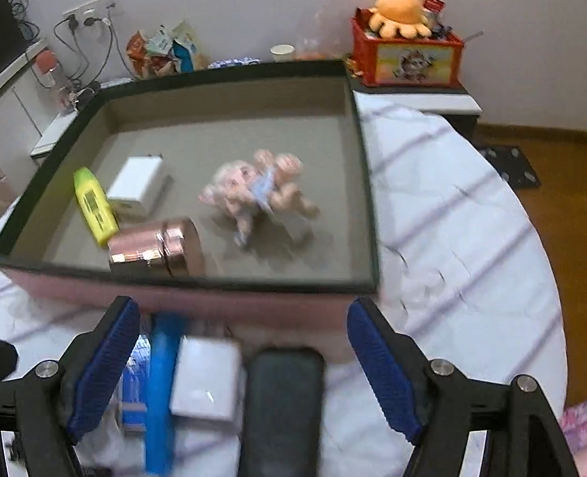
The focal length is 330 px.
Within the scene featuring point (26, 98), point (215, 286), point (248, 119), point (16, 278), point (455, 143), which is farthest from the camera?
point (26, 98)

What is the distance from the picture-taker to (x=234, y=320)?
198 mm

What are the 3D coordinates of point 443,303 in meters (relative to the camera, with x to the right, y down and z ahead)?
(0.100, 0.044, 0.202)

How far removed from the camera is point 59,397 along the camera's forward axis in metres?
0.059

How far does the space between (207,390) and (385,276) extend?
133 mm

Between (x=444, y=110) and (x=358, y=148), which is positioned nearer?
(x=358, y=148)

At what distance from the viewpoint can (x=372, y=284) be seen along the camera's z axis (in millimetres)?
157

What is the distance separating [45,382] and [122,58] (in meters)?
1.292

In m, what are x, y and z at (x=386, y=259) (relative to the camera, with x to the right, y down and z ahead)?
(0.065, 0.015, 0.226)

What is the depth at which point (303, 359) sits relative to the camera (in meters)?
0.183

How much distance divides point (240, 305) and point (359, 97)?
0.271m

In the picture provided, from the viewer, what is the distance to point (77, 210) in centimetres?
27.3

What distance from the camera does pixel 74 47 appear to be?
2.927 ft

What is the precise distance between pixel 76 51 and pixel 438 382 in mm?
1400

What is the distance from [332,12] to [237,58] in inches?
15.02

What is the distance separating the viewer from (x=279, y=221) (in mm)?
248

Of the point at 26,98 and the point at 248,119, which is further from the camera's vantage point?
the point at 26,98

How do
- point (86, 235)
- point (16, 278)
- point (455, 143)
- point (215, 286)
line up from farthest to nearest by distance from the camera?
point (455, 143), point (86, 235), point (16, 278), point (215, 286)

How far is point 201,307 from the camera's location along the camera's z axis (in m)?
0.187

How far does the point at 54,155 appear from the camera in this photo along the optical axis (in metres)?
0.253

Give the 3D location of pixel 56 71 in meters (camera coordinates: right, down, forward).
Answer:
(-0.810, -0.583, 0.826)

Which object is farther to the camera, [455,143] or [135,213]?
[455,143]

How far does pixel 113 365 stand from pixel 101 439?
0.450 ft
